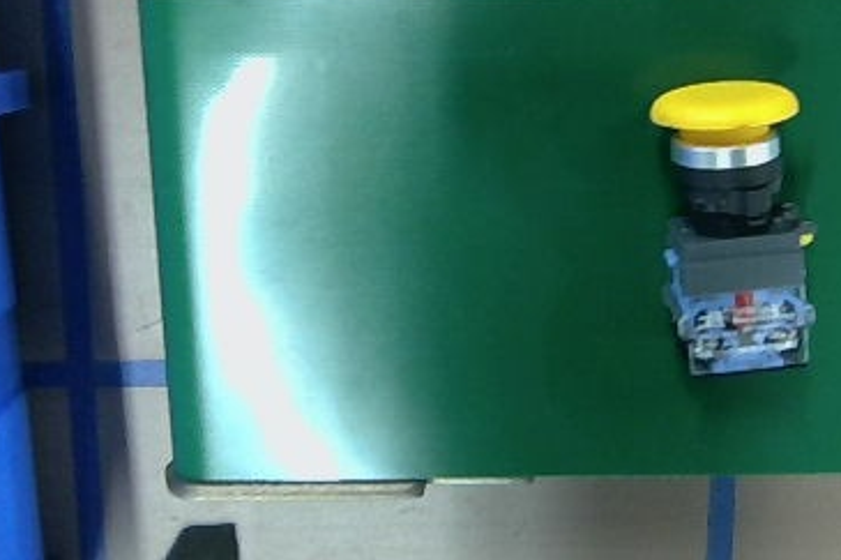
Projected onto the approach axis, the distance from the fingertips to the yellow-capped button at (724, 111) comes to 147 millimetres.
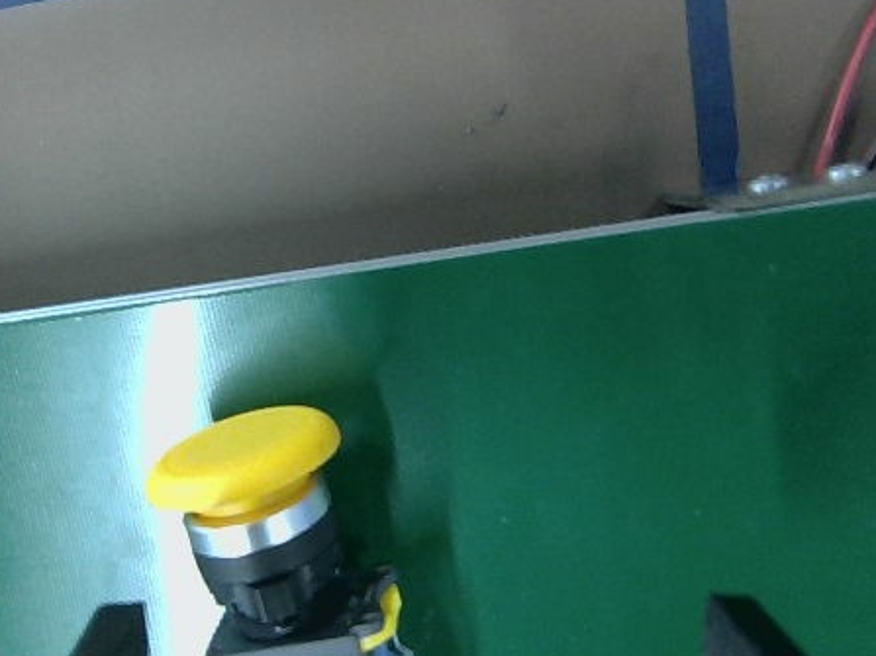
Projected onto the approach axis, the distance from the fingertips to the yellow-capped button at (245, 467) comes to 14 millimetres.
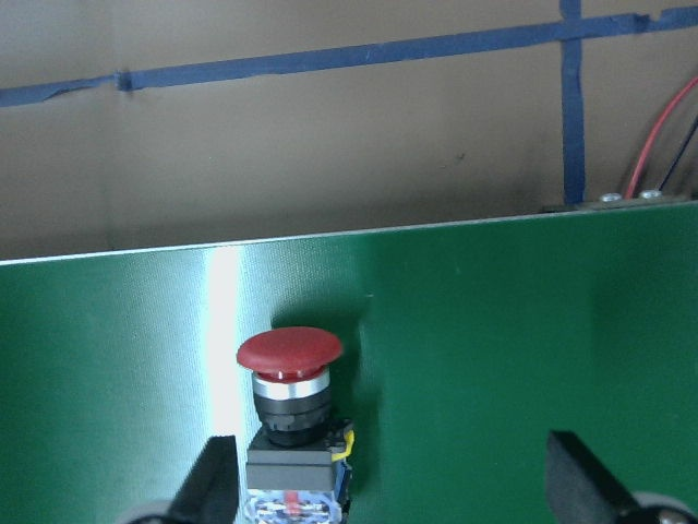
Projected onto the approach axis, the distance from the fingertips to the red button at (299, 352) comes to 27 millimetres.
